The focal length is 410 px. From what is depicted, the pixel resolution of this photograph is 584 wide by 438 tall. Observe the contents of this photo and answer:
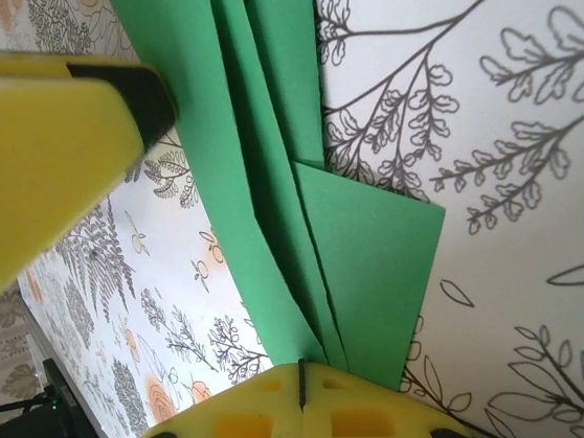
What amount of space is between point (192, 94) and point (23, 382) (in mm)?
798

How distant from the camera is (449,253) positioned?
60 millimetres

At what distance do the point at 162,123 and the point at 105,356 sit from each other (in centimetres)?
21.8

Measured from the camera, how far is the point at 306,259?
0.081 meters

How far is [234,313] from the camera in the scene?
4.50 inches

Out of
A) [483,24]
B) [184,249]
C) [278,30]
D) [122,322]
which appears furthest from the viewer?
[122,322]

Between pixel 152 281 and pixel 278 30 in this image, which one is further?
pixel 152 281

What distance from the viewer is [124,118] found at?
0.076 meters

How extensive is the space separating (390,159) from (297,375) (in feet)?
0.153

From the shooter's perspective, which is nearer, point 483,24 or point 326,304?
point 483,24

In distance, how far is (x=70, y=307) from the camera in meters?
0.310

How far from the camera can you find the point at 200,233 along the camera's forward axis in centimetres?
11.9

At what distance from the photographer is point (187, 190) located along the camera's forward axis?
118mm

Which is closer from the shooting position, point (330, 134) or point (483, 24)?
point (483, 24)

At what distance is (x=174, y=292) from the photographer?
0.145m

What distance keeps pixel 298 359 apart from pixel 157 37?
8.4cm

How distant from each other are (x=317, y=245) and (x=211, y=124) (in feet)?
0.121

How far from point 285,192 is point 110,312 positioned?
0.180 m

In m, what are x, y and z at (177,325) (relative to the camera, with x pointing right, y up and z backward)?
(-0.042, -0.039, -0.151)

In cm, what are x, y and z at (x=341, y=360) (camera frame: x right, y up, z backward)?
(1.0, -2.9, -8.2)

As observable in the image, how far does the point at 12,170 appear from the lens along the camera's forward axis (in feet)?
0.210

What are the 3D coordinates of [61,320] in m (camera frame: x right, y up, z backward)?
(-0.205, -0.090, -0.361)

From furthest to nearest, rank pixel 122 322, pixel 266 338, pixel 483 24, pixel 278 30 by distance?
1. pixel 122 322
2. pixel 266 338
3. pixel 278 30
4. pixel 483 24
